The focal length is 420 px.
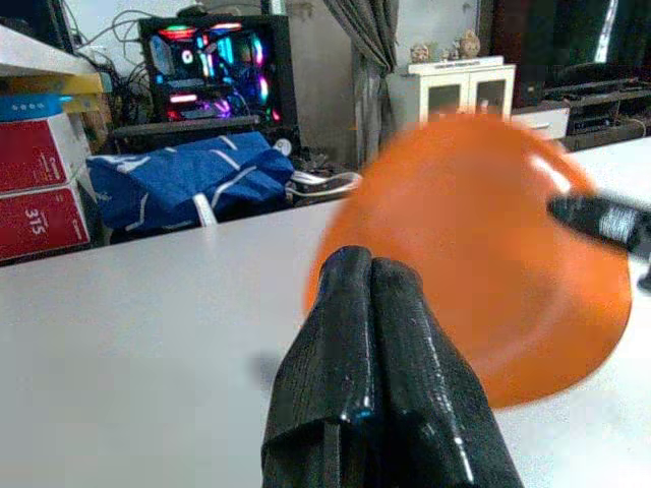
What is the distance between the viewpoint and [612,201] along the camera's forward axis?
203 mm

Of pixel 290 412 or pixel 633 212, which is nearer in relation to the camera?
pixel 290 412

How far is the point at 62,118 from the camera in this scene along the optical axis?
705 millimetres

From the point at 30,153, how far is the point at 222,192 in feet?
0.930

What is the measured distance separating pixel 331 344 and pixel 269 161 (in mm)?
769

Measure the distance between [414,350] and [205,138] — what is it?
3.324 ft

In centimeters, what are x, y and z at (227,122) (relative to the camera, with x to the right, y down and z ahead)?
(-24.9, -29.6, 100.7)

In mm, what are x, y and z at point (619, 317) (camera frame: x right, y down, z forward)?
(149, 38, 210)

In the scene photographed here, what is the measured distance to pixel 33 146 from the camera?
0.605m

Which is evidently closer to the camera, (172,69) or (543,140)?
(543,140)

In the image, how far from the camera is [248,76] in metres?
1.173

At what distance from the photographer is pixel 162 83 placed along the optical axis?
43.11 inches

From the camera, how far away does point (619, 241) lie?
7.92 inches

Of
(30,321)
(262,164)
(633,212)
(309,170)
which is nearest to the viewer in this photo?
(633,212)

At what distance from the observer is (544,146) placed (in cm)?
23.4

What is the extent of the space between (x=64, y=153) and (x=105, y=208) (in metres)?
0.105

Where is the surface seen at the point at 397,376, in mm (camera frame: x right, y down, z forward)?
(10, 20, 61)

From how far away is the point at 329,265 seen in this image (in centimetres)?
9.2

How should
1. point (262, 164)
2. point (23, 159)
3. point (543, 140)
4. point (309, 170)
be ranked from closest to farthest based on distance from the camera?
point (543, 140) → point (23, 159) → point (262, 164) → point (309, 170)

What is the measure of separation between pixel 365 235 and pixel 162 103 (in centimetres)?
104.0

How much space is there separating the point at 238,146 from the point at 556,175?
67.0cm

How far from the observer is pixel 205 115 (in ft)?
3.829
